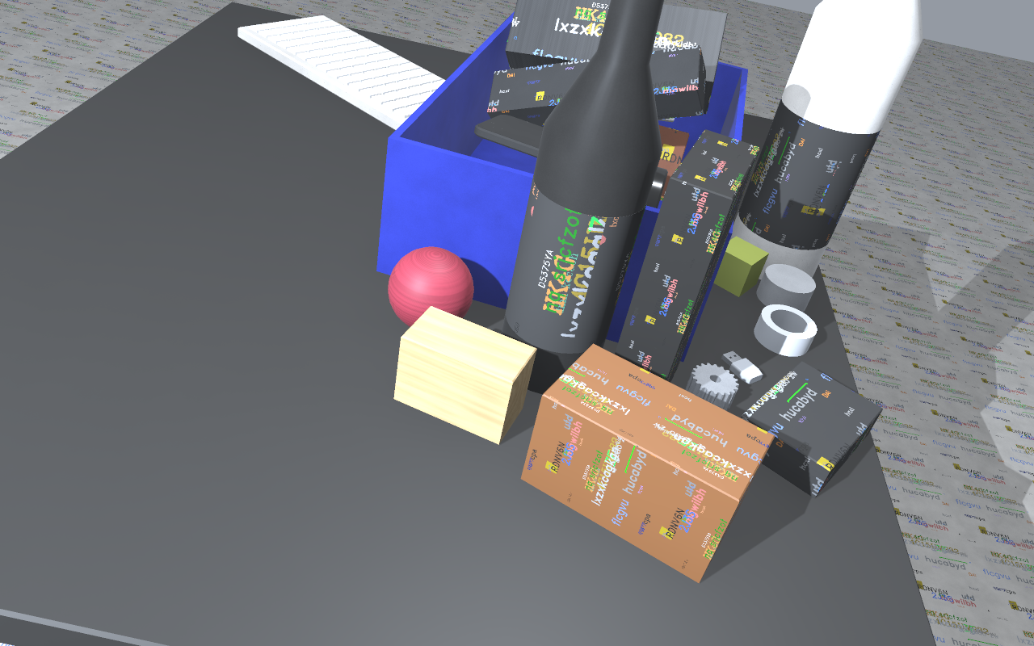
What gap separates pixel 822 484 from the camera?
0.563 metres

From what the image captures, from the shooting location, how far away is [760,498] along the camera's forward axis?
1.843 ft

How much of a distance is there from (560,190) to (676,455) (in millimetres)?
173

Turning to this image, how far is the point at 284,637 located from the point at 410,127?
0.384m

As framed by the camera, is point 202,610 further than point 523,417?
No

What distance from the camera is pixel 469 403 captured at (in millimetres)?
549

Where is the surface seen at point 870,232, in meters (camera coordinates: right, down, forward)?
(1.130, -0.288, 2.691)

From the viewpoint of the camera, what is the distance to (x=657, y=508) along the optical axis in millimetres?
487

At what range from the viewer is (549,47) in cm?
80.2

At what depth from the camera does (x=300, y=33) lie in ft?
3.414

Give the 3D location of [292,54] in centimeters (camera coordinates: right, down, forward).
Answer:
(-26.4, -31.6, 99.1)

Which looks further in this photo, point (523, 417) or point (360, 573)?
point (523, 417)

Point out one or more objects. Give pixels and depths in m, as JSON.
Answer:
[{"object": "gear", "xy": [713, 385], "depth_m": 0.619}]

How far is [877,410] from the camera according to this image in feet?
2.014

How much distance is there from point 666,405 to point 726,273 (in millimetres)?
287

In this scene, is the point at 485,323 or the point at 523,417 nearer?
the point at 523,417

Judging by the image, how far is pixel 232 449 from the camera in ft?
1.696

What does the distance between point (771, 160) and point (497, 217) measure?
27.0 cm
